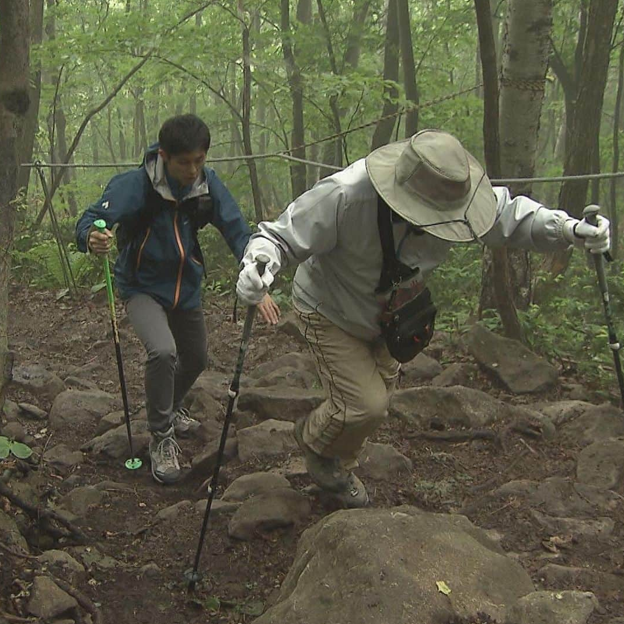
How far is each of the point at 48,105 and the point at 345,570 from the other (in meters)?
13.3

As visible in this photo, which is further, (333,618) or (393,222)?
(393,222)

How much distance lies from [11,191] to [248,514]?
2.14 m

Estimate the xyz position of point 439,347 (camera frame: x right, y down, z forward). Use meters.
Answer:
(1.27, 0.35, 6.90)

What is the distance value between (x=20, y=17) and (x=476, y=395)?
382 cm

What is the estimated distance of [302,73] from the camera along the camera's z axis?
400 inches

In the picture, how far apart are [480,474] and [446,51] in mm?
13775

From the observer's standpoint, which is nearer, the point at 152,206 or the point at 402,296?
the point at 402,296

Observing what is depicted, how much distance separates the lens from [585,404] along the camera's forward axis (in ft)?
16.9

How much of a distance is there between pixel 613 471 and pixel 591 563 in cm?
99

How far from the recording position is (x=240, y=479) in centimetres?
419

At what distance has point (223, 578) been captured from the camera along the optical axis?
11.1 feet

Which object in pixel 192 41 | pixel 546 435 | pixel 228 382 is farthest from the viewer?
pixel 192 41

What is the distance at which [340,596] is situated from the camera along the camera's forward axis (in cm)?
244

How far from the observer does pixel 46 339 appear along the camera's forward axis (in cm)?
801

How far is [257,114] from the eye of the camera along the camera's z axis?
29.8 m

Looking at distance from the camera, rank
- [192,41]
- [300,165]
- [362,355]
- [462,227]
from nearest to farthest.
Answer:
[462,227] → [362,355] → [192,41] → [300,165]

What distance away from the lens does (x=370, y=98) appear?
9.81 metres

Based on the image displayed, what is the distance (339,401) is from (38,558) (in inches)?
62.3

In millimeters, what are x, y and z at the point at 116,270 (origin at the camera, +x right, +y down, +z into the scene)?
(-1207, -256, 4255)

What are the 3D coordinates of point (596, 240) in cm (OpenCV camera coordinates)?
(132, -33, 320)

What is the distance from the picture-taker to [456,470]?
4.51m
